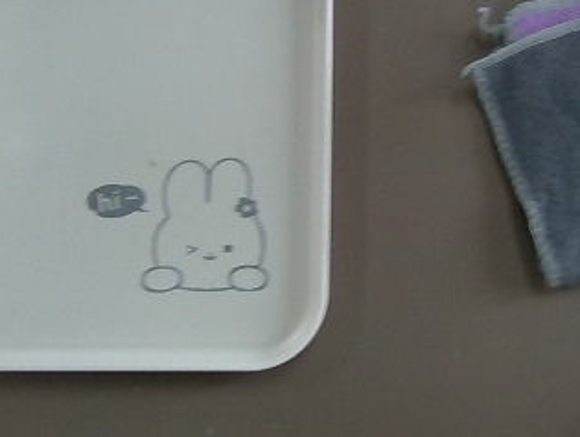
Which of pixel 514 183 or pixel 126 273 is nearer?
pixel 514 183

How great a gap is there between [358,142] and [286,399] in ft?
0.408

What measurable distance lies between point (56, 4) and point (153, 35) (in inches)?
2.08

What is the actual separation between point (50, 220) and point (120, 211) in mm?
35

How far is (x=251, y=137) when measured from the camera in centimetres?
40.9

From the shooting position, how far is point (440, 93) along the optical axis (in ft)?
1.314

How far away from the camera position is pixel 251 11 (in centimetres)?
41.6

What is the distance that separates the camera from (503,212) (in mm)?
390

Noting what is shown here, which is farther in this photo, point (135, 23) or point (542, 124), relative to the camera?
point (135, 23)

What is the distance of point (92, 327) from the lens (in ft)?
1.343

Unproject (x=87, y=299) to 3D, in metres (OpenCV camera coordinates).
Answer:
(-0.095, 0.038, 0.411)

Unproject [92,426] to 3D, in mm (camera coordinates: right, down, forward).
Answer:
(-91, 97, 406)

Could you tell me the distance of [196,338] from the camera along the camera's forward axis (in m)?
0.401

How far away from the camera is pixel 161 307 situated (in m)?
0.406

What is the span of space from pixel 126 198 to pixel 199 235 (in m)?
0.040

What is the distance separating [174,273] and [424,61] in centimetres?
15.6

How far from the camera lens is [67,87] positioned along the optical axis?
42.6 cm

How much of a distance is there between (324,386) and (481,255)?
0.309 ft

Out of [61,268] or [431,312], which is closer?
[431,312]

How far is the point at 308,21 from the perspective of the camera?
1.347 ft

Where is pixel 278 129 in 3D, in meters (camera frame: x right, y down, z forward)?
(-0.005, -0.042, 0.408)
